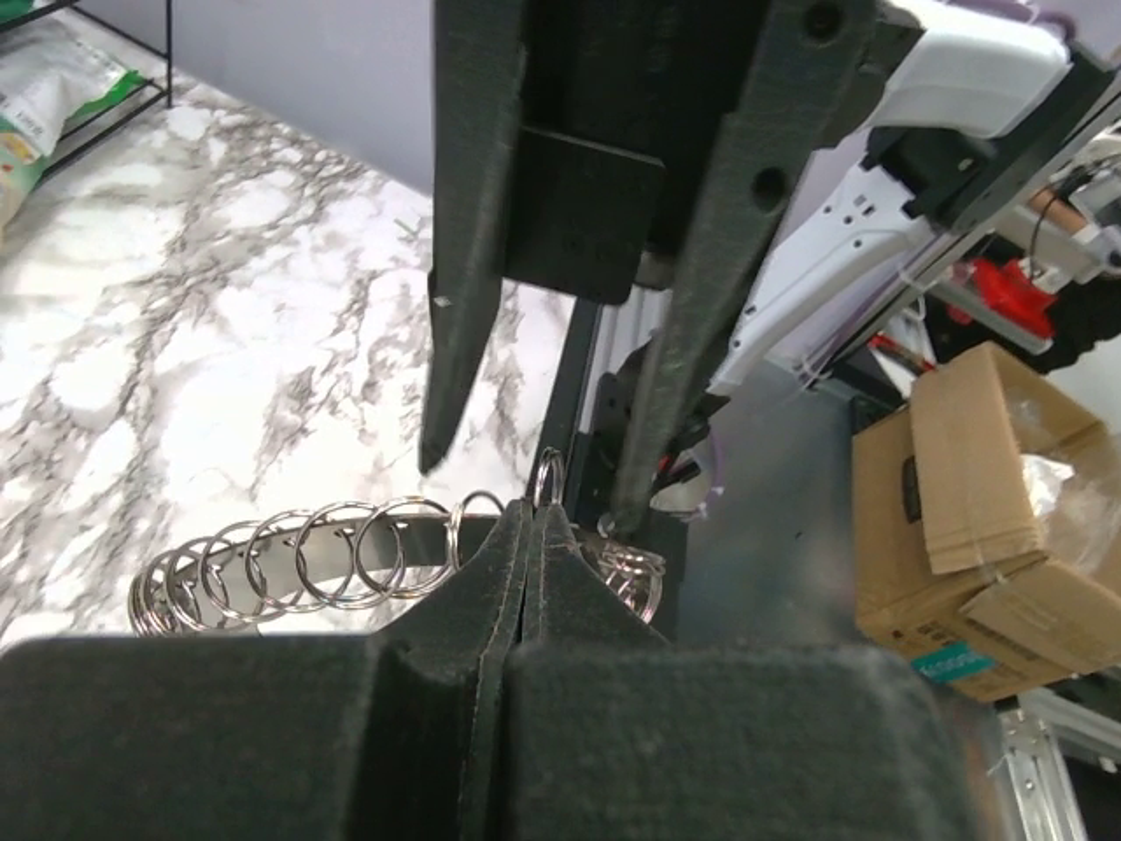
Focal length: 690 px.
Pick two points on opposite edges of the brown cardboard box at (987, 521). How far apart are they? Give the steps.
Real size: about 35.6 cm
Opposite edges: (987, 346), (987, 699)
Size in the image = 699 - 346 = 353 px
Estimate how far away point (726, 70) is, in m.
0.156
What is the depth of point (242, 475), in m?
0.497
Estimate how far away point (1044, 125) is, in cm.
39.5
